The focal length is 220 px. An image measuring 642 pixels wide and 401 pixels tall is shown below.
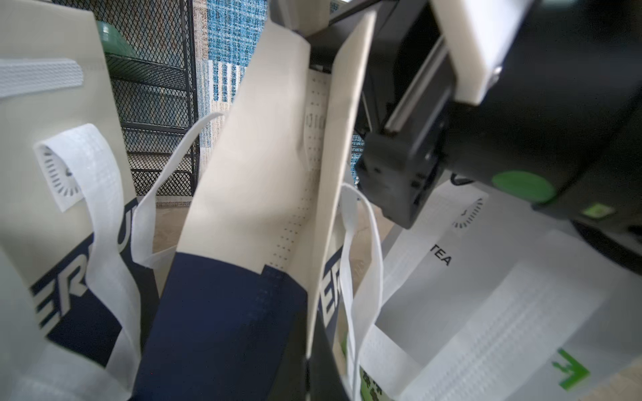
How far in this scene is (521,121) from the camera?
0.06 metres

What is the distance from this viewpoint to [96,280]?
10.6 cm

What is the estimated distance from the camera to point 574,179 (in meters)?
0.06

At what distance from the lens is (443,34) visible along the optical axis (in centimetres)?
6.1

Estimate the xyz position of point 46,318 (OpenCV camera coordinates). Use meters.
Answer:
(-0.100, 0.044, 0.085)

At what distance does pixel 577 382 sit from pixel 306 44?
171mm

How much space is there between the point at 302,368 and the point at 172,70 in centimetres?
42.3

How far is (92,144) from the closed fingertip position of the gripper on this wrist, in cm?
11.6

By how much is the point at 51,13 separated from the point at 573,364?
9.79 inches

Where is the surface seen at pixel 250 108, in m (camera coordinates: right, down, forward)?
(-0.022, -0.029, 0.081)

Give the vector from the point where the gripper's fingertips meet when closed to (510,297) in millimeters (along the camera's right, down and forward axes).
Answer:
(104, 0, 22)

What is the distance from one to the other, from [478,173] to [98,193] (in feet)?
0.50

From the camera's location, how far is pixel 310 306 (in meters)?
0.08

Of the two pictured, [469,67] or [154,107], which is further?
[154,107]

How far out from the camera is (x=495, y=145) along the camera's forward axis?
0.07m

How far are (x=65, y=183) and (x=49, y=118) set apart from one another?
2.3 cm

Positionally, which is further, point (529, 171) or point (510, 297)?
point (510, 297)

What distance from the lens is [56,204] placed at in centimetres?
8.6

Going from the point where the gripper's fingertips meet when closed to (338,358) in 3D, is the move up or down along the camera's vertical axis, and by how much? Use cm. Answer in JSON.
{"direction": "down", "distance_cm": 4.4}

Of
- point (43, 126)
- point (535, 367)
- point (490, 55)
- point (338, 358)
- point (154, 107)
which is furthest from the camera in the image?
point (154, 107)

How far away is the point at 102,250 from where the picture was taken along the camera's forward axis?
107mm

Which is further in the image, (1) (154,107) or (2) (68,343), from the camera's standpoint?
(1) (154,107)

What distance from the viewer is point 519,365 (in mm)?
108

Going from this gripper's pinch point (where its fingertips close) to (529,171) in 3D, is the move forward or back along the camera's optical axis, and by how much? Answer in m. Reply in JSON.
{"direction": "back", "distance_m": 0.028}

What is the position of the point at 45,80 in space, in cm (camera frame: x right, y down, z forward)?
(-9.5, -3.9, 8.0)

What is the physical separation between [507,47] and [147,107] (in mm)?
447

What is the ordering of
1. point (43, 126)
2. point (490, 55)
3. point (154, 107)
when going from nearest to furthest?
point (490, 55), point (43, 126), point (154, 107)
